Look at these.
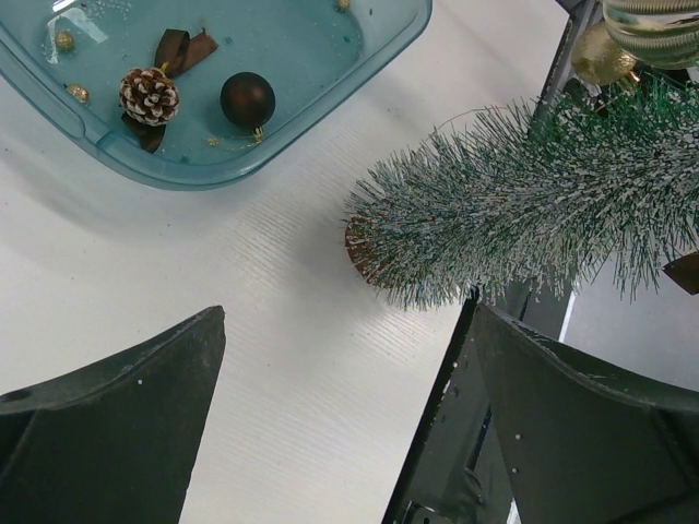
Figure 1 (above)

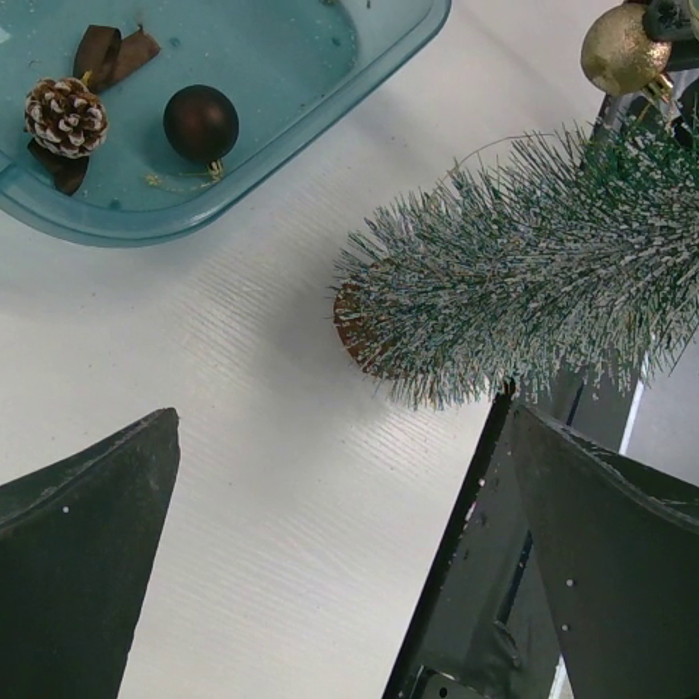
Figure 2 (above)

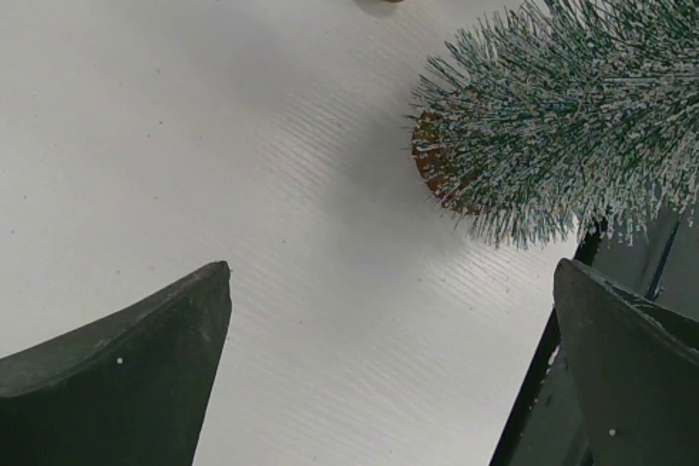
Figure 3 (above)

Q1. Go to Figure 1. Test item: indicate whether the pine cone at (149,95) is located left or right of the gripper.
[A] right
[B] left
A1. B

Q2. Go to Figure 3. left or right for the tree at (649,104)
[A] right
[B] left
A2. A

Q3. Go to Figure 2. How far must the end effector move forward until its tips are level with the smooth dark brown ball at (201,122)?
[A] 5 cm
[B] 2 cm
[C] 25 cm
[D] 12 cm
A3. C

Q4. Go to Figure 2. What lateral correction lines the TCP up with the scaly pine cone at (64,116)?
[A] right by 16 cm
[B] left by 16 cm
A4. B

